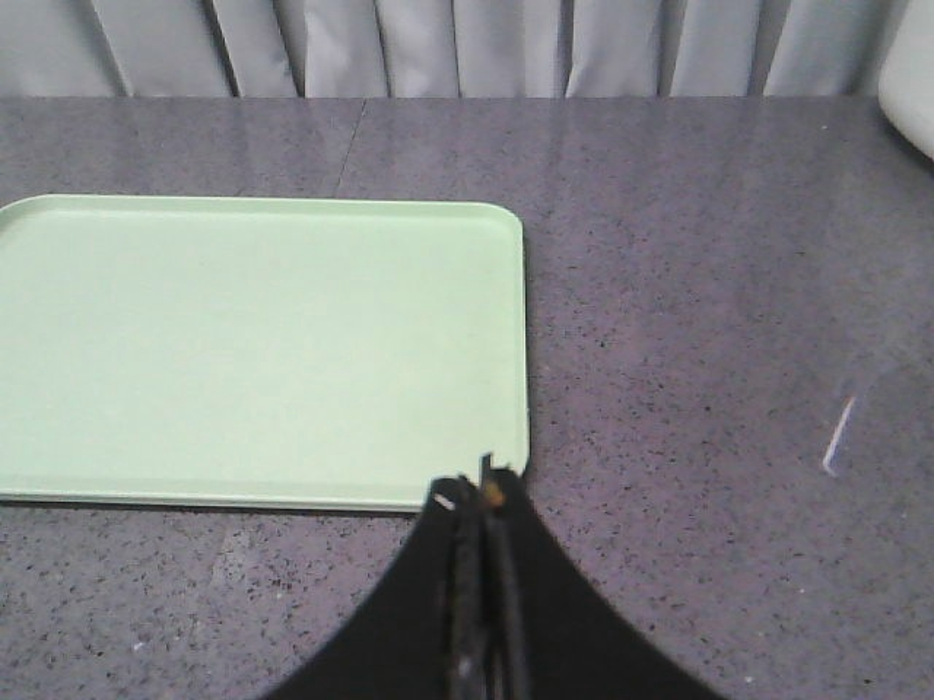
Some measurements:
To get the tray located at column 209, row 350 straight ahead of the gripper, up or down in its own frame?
Shift down.
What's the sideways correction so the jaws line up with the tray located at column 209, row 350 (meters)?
Maybe 0.150 m left.
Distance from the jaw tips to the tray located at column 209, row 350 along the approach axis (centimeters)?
About 28.5 cm, forward only.
